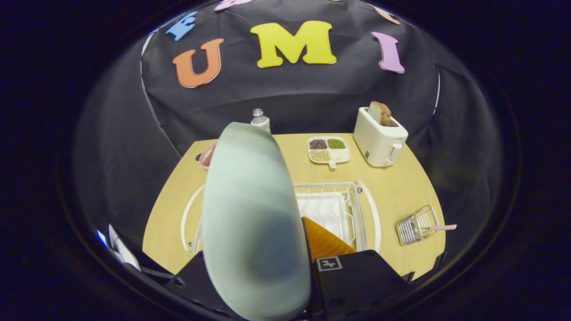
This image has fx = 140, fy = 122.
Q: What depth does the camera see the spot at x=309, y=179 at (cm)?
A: Approx. 46.3 centimetres.
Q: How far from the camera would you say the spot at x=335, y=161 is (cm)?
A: Approx. 51.0 centimetres.
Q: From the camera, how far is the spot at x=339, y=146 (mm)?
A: Approx. 559 millimetres.
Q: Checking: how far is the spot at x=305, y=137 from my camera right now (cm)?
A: Approx. 67.3 centimetres.
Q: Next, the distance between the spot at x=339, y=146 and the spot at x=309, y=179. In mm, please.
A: Approx. 219 millimetres.
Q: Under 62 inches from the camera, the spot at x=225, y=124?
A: Yes.
